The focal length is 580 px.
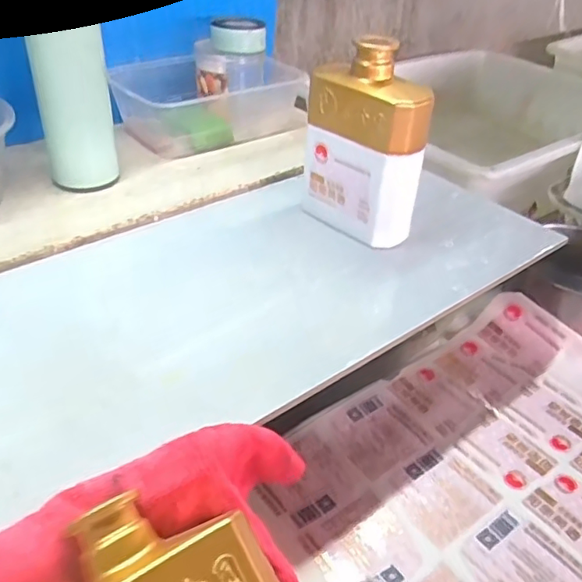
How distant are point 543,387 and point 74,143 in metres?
0.503

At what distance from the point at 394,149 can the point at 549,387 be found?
28.1 cm

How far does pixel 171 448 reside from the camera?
30.6cm

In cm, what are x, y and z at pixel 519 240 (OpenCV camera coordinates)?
(21.2, -4.7, 54.0)

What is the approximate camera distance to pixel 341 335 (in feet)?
2.059

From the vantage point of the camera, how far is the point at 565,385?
0.565 meters

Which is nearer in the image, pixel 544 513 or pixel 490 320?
pixel 544 513

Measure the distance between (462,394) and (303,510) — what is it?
0.199 metres

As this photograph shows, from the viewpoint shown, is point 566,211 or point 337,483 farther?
point 566,211

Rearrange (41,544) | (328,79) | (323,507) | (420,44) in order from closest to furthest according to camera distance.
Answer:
(41,544), (323,507), (328,79), (420,44)

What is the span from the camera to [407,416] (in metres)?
0.522

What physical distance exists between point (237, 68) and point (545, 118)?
611 millimetres

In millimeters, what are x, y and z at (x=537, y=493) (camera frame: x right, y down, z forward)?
(197, 162, 464)

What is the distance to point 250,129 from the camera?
71.8 centimetres

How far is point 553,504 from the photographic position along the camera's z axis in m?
0.457

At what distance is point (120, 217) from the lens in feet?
1.717

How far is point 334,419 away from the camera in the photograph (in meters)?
0.514

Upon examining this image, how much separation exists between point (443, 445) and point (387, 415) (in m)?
0.054

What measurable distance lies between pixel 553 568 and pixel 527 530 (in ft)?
0.101

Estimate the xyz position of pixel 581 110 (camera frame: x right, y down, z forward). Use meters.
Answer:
(0.474, -0.294, 0.947)

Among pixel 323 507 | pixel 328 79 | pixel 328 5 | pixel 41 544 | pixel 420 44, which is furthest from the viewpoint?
pixel 420 44

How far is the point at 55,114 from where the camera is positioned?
528mm

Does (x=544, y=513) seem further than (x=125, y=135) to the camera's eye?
No
